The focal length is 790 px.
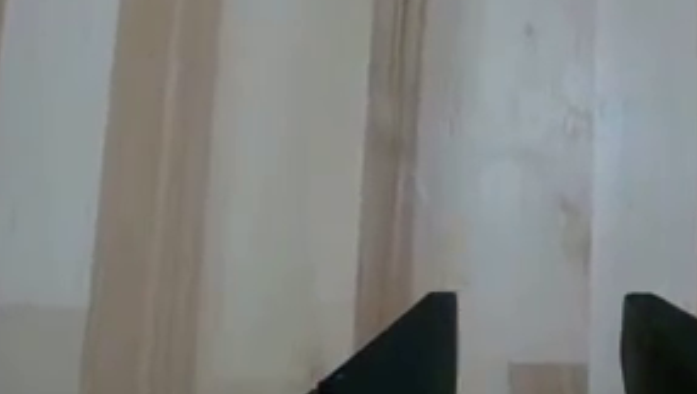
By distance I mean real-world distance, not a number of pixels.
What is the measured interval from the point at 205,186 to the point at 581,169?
140 mm

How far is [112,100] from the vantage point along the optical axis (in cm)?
29.3

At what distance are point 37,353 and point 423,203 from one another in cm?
14.1

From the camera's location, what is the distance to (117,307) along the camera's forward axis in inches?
11.21

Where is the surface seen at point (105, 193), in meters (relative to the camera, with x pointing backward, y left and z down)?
(-0.289, 0.083, -0.001)

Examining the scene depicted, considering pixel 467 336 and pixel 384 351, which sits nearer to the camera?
pixel 384 351

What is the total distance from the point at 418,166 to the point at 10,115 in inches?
5.63

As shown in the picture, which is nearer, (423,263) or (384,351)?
(384,351)

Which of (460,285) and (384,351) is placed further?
(460,285)

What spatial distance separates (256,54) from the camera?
0.297 m

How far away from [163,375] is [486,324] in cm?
11.4

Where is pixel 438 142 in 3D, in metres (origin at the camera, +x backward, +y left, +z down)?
(-0.294, -0.034, -0.020)

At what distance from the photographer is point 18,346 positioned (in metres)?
0.282

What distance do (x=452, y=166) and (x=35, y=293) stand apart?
151 mm

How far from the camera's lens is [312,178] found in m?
0.292

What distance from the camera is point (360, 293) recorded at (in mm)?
287

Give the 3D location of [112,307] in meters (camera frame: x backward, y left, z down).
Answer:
(-0.285, 0.079, 0.038)

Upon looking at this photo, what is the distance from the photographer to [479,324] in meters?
0.287

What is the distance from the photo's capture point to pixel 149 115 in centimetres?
29.3

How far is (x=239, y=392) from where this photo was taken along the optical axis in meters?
0.282

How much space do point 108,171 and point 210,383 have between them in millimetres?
82
